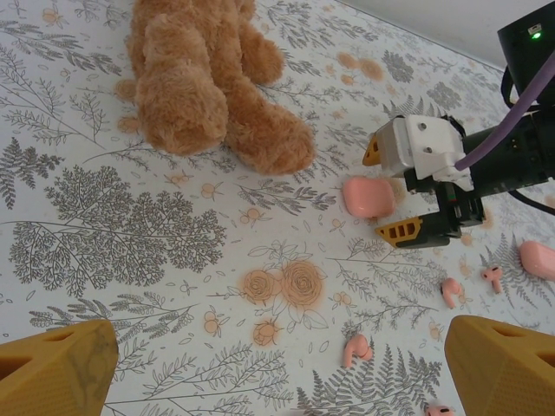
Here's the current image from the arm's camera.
**Question:** If the arm picks up the earbud at (357, 347) and sets it down on the brown teddy bear, is its sideways motion in the image leftward?
**Answer:** yes

**Question:** To tow the brown teddy bear farther from the earbud at (357, 347), which way should the robot drag it, right or left?
**Answer:** left

